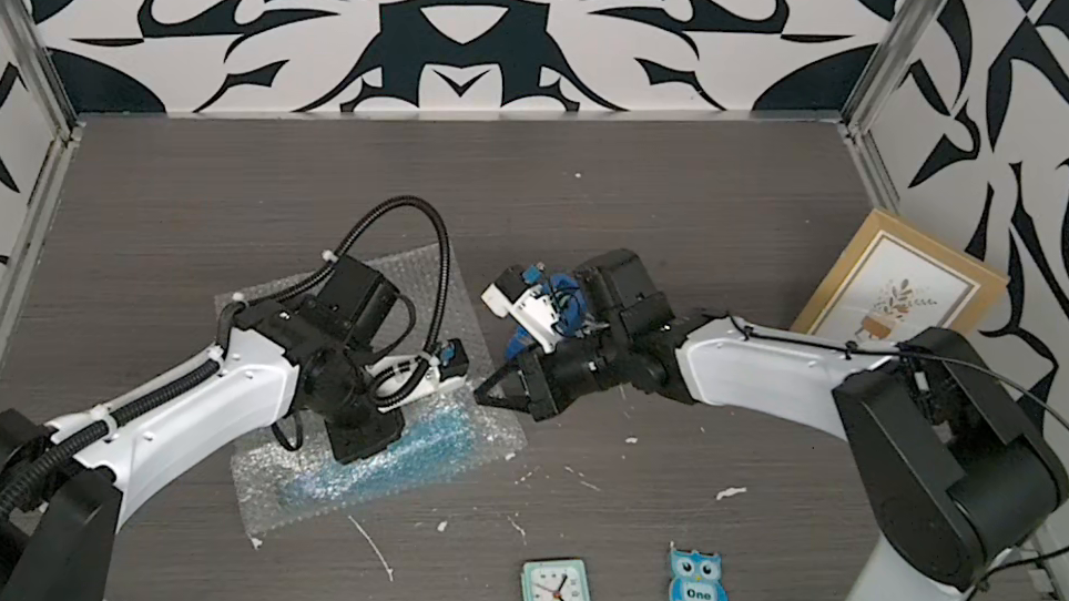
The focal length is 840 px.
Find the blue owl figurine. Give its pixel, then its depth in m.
(698, 591), 0.811 m
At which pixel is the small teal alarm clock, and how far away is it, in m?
(556, 588), 0.806 m
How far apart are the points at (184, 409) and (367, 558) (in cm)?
40.3
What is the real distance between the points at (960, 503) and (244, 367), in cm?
44.5
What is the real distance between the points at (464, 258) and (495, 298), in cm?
20.9
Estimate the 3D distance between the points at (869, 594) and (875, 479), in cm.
14.4
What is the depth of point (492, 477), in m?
0.89
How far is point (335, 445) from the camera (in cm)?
77.2
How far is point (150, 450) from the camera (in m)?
0.49
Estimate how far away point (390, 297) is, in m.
0.73
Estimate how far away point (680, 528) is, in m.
0.86
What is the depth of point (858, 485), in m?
0.52
